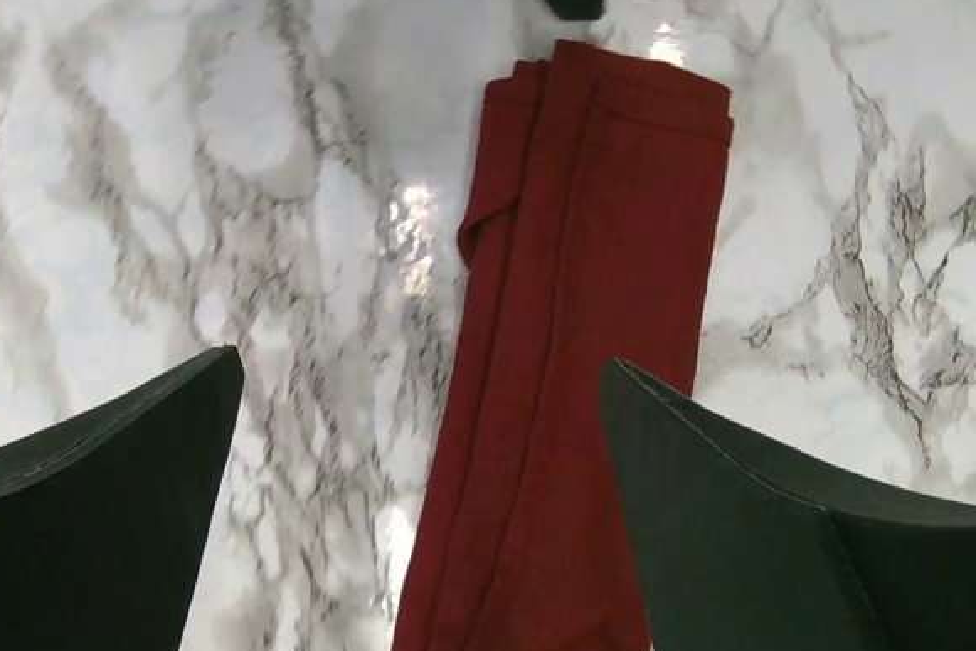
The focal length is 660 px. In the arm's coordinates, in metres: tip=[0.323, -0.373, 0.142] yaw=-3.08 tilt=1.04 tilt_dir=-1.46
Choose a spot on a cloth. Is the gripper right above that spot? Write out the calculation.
Cloth: pixel (603, 147)
Going straight down, the gripper lands at: (446, 387)
Error right in the image: about 0.060 m
Error up in the image: about 0.089 m
Image right, in the arm's axes = (cos(yaw), sin(yaw)) = (cos(-3.08), sin(-3.08)) = (-0.998, -0.062)
Image up, in the arm's axes = (-sin(yaw), cos(yaw)) = (0.062, -0.998)
Move = error right * image right + error up * image up = 0.060 * (-0.998, -0.062) + 0.089 * (0.062, -0.998) = (-0.054, -0.093) m
Target = tip + move = (0.323, -0.373) + (-0.054, -0.093) = (0.269, -0.466) m
Distance to move = sqrt((-0.054)^2 + (-0.093)^2) = 0.108 m
Lined up (within 0.02 m)? 0.108 >= 0.02, so no
